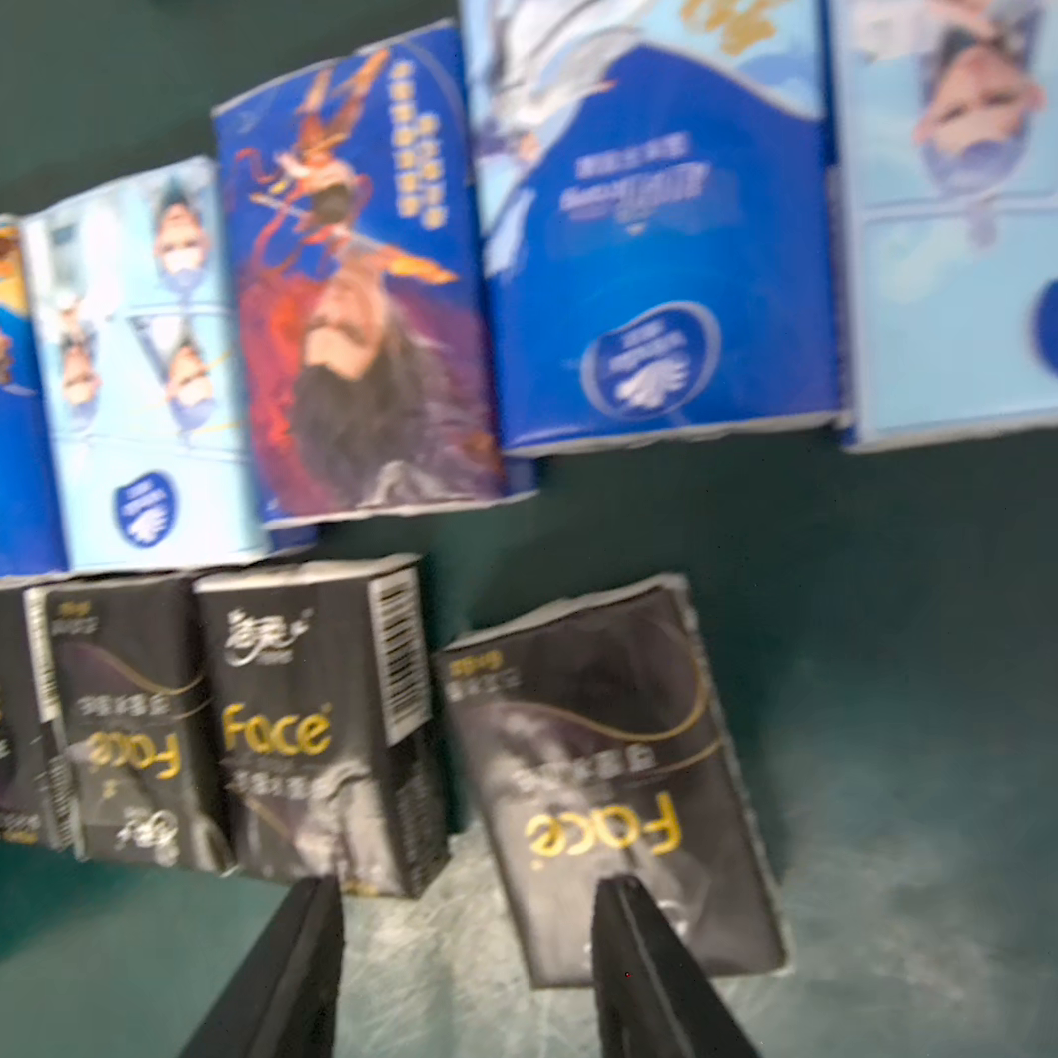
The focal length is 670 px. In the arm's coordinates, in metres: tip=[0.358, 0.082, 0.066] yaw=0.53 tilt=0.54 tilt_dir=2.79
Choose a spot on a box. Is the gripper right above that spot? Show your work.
Box: at (585, 711)
Where the gripper would land: (501, 834)
Offset right in the picture ≈ 0.015 m
Offset up in the picture ≈ 0.024 m
Picture right, in the arm's axes = (cos(yaw), sin(yaw)) = (cos(0.53), sin(0.53)) = (0.863, 0.506)
Picture up, in the arm's axes = (-sin(yaw), cos(yaw)) = (-0.506, 0.863)
Move = offset right × picture right + offset up × picture up = 0.015 × (0.863, 0.506) + 0.024 × (-0.506, 0.863) = (0.001, 0.028) m
New position = tip + move = (0.358, 0.082) + (0.001, 0.028) = (0.359, 0.110) m
Distance to move = √(0.001² + 0.028²) = 0.028 m
Lined up (within 0.02 m)? 0.028 ≥ 0.02, so no
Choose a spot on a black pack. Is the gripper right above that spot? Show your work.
Black pack: at (313, 632)
Where the gripper would land: (501, 834)
Offset right in the picture ≈ -0.039 m
Offset up in the picture ≈ 0.032 m
Picture right, in the arm's axes = (cos(yaw), sin(yaw)) = (cos(0.53), sin(0.53)) = (0.863, 0.506)
Picture up, in the arm's axes = (-sin(yaw), cos(yaw)) = (-0.506, 0.863)
Move = offset right × picture right + offset up × picture up = -0.039 × (0.863, 0.506) + 0.032 × (-0.506, 0.863) = (-0.050, 0.008) m
New position = tip + move = (0.358, 0.082) + (-0.050, 0.008) = (0.308, 0.090) m
Distance to move = √((-0.050)² + 0.008²) = 0.051 m
Lined up (within 0.02 m)? 0.051 ≥ 0.02, so no
